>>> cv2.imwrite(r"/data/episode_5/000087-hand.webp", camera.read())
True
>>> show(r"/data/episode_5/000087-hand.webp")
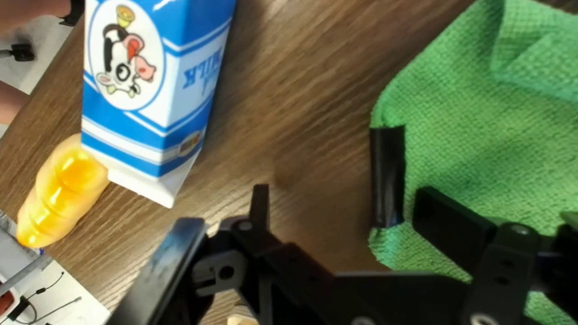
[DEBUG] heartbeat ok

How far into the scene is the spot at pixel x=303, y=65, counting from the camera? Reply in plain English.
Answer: 15.1 cm, roughly.
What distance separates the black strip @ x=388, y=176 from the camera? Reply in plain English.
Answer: Estimated at 14.6 cm.
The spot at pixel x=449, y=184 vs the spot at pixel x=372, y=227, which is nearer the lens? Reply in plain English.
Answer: Going with the spot at pixel x=449, y=184.
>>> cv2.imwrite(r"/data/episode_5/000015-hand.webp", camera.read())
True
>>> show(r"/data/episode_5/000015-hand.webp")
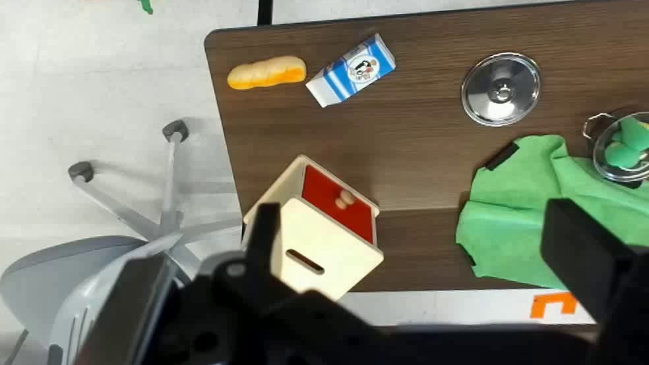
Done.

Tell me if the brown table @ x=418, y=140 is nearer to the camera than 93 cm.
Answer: Yes.
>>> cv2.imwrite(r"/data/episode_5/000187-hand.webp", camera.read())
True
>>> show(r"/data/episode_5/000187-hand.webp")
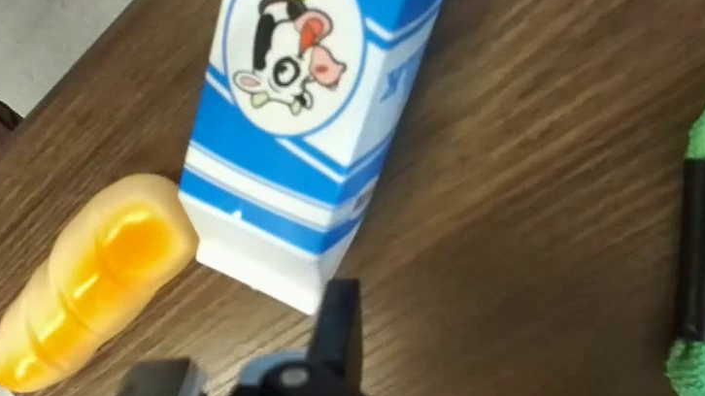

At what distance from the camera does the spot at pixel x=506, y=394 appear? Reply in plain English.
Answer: It's about 21.8 cm away.
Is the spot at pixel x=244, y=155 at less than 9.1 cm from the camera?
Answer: No.
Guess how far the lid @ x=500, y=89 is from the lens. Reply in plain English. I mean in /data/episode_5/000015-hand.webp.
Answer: Around 60.3 cm.
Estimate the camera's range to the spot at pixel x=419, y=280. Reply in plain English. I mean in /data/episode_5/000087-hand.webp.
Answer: Somewhere near 9.3 cm.
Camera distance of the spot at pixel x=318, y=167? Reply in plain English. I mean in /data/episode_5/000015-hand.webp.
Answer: Close to 67.9 cm.
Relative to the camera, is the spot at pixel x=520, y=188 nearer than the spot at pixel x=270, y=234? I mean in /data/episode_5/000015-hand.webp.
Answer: No.
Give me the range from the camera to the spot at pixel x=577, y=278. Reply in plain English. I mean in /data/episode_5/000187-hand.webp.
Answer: It's about 19.9 cm away.
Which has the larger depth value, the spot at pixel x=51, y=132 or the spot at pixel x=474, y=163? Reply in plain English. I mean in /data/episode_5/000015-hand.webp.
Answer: the spot at pixel x=51, y=132
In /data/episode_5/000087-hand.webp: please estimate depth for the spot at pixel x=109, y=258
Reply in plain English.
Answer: That's 23.7 cm.
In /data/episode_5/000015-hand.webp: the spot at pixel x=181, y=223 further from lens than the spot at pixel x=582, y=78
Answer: Yes.
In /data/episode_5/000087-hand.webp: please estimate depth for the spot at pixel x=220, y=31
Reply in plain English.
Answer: Its depth is about 13.7 cm.
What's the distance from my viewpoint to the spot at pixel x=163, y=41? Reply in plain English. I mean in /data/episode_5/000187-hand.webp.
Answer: Its depth is about 22.0 cm.
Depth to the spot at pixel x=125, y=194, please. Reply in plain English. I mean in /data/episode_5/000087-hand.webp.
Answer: About 20.8 cm.
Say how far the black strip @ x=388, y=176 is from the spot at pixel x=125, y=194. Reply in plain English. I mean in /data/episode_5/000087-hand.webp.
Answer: About 15.9 cm, straight-line.
